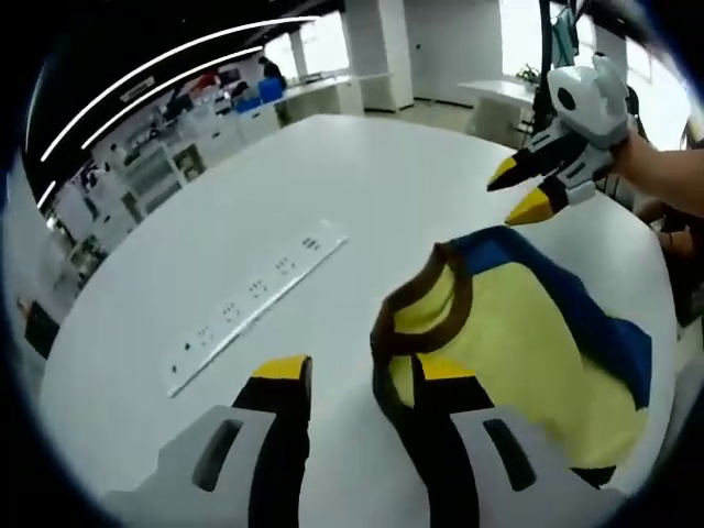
Input: Which lies at a shorter distance from the camera: the point at (495, 282) or the point at (384, 257)?
Output: point at (495, 282)
Input: Between the point at (460, 125) and the point at (311, 454), which is further from where the shot was taken?
Output: point at (460, 125)
Input: How far does the camera sit from the point at (293, 168)? [cm] Roughly is fine.
Output: 44
Input: what depth is the point at (366, 338) at
[cm] Roughly is fine.
Output: 19
Input: Give me the depth of the point at (403, 410). [cm] Roughly is fine.
Output: 14
